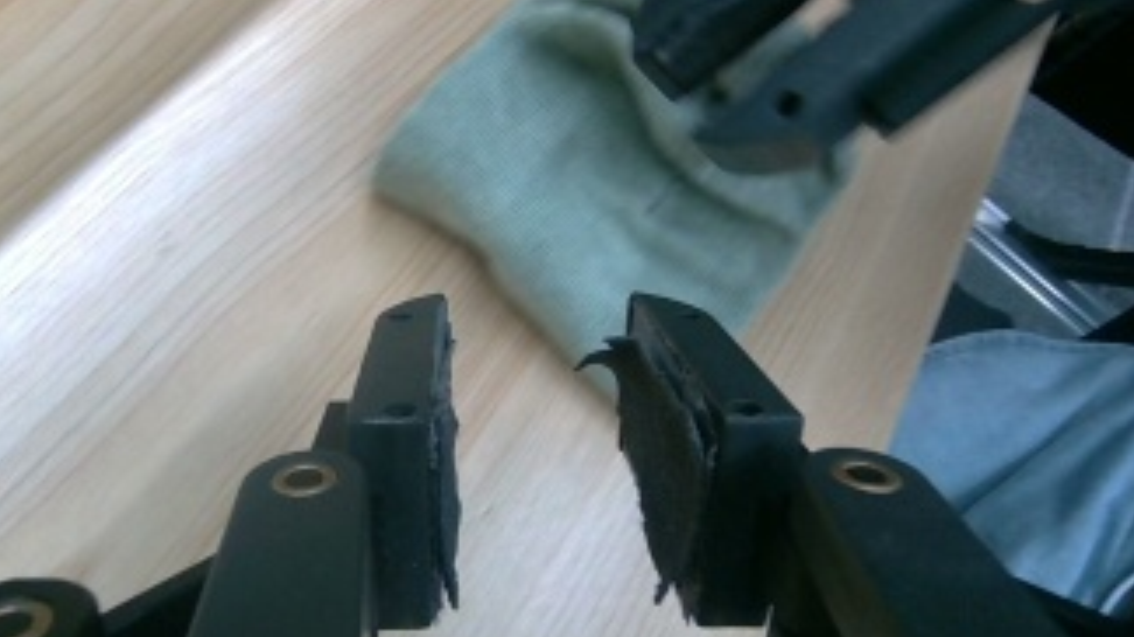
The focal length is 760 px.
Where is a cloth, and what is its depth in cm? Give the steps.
Location: (540, 155)
Edges: (466, 55), (762, 302)
Apparent span = sqrt((762 - 466)^2 + (302 - 55)^2) = 386 px
Actual span: about 8.8 cm
Distance from the camera = focal length * actual span / apparent span = 760 * 8.8 / 386 = 17.3 cm
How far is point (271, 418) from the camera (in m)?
0.142
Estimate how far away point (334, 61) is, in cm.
16.9
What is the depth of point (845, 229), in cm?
19.9
